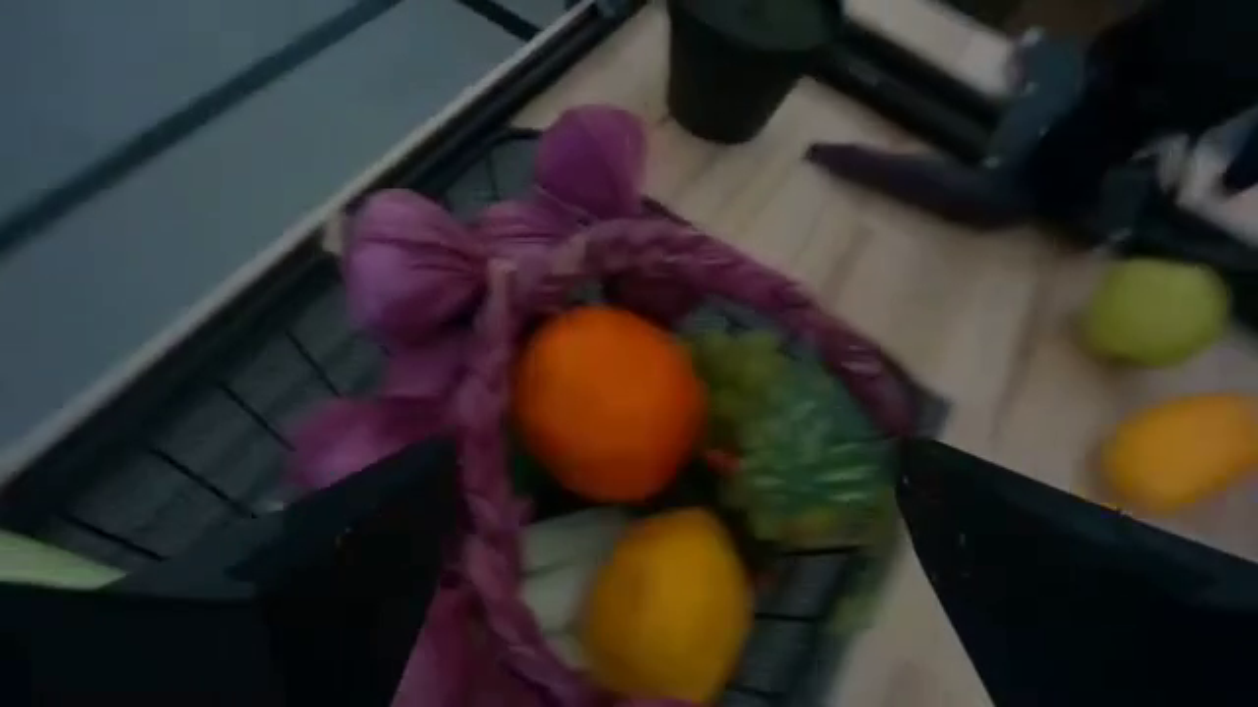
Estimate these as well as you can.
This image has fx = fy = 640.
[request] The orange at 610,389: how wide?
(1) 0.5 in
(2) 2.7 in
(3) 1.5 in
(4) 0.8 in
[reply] 2
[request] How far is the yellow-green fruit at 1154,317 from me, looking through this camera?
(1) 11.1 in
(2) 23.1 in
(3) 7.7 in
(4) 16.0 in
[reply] 4
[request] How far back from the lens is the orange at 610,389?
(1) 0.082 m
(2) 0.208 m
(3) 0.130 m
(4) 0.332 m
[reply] 2
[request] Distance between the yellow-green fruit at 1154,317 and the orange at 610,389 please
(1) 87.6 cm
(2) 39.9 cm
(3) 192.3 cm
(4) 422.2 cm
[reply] 2
